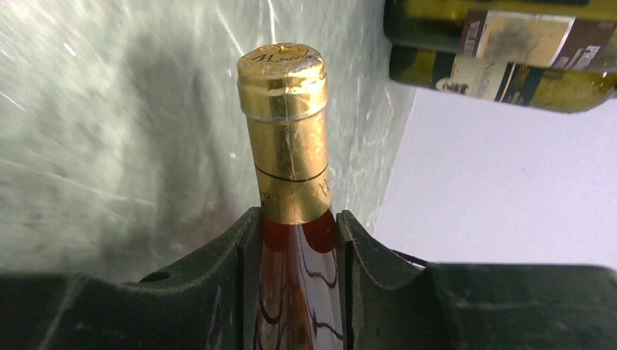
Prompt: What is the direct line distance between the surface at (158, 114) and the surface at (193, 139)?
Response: 20 millimeters.

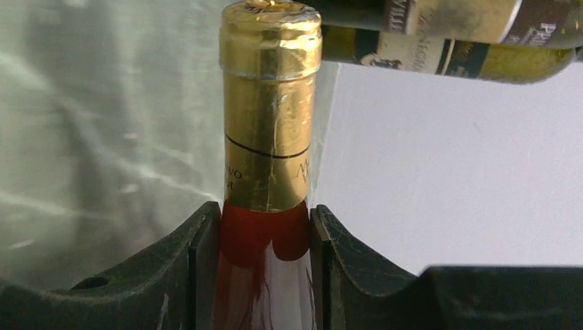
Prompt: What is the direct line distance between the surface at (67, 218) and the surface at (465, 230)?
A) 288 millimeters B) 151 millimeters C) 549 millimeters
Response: C

